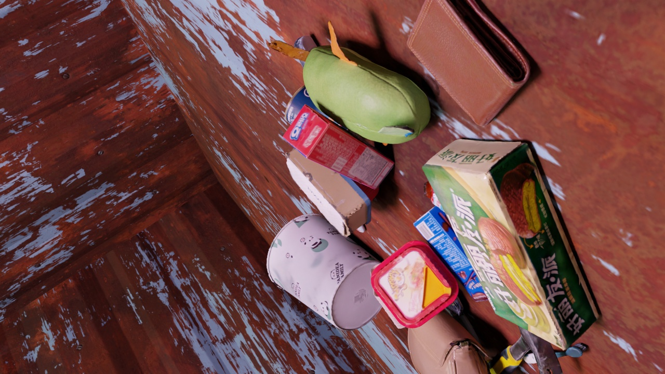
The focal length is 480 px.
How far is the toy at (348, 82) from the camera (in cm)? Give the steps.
Edge pixels: (274, 40), (413, 139)
Physical size ≈ 22.3 cm
Size in the image = sqrt((413 - 274)^2 + (139 - 40)^2) = 171 px
Distance from the camera = focal length * physical size / size in the image = 480 * 22.3 / 171 = 62.6 cm
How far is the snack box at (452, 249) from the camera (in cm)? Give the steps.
Edge pixels: (421, 216), (487, 299)
Physical size ≈ 16.1 cm
Size in the image = sqrt((487 - 421)^2 + (299 - 216)^2) = 106 px
Distance from the camera = focal length * physical size / size in the image = 480 * 16.1 / 106 = 72.9 cm
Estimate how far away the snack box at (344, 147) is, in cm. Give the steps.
Edge pixels: (291, 120), (382, 180)
Physical size ≈ 15.9 cm
Size in the image = sqrt((382 - 291)^2 + (180 - 120)^2) = 109 px
Distance from the camera = focal length * physical size / size in the image = 480 * 15.9 / 109 = 70.0 cm
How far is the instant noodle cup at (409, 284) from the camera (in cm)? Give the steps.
Edge pixels: (382, 306), (442, 260)
Physical size ≈ 12.6 cm
Size in the image = sqrt((442 - 382)^2 + (306 - 260)^2) = 76 px
Distance from the camera = focal length * physical size / size in the image = 480 * 12.6 / 76 = 79.6 cm
